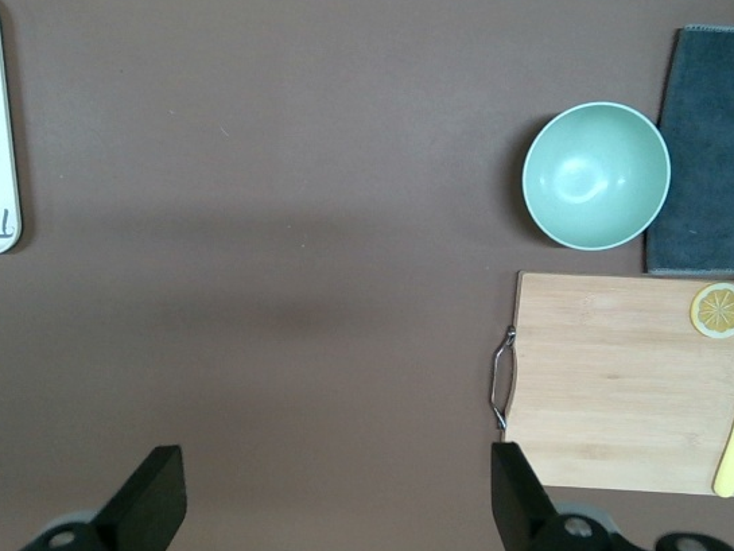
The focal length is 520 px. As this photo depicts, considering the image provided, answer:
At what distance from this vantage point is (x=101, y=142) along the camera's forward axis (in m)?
0.53

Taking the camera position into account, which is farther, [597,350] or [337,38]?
[597,350]

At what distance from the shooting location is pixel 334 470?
590 millimetres

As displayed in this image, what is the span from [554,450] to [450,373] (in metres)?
0.14

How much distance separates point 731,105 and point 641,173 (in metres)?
0.12

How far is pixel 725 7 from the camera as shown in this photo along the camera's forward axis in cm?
48.1

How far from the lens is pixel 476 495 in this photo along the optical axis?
0.59m

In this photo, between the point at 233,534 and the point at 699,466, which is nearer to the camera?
the point at 699,466

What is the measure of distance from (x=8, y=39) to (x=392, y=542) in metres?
0.67

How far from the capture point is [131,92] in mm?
518

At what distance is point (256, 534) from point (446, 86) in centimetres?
53.8

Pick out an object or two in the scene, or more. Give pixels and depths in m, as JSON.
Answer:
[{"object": "cutting board", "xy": [612, 394], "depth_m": 0.546}]

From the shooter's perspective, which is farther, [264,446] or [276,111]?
[264,446]

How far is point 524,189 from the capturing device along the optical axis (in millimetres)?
473

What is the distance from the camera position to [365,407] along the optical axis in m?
0.57

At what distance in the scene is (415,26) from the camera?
494mm

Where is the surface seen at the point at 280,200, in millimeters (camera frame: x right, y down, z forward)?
(-88, -77, 533)

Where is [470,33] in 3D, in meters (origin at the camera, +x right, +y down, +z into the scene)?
(0.100, -0.234, 0.493)
